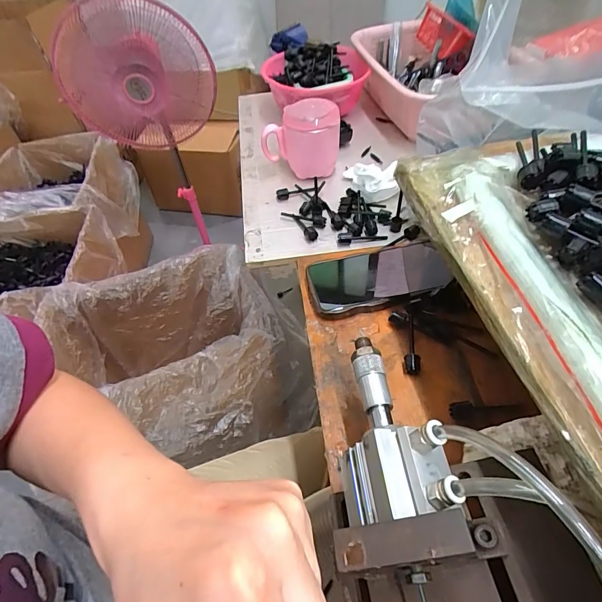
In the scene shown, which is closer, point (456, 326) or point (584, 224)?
point (584, 224)

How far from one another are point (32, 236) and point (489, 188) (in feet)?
3.803

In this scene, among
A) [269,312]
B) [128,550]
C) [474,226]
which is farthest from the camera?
[269,312]

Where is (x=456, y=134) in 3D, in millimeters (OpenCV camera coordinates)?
(173, -185, 429)

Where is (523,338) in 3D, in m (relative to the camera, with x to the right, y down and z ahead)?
(0.130, 0.022, 0.226)

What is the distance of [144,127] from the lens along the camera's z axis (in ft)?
3.115

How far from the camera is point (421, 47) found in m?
0.750

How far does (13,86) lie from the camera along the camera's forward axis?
1.443m

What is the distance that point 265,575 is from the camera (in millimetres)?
127

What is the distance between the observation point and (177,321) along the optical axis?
0.910 meters

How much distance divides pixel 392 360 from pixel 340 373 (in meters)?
0.054

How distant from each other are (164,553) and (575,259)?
274 mm

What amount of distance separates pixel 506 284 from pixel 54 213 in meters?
1.112

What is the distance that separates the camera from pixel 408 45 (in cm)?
73.9

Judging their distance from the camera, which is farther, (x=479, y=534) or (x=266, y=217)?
(x=266, y=217)

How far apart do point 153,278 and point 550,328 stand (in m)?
0.783

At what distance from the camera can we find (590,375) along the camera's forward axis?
0.194 meters

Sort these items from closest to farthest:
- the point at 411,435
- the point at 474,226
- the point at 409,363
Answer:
the point at 411,435, the point at 474,226, the point at 409,363

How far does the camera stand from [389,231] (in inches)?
19.74

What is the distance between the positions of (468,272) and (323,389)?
0.558ft

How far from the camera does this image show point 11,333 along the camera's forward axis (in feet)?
0.827

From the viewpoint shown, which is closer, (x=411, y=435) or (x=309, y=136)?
(x=411, y=435)

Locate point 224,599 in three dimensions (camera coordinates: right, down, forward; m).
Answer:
(-0.024, 0.093, 0.120)
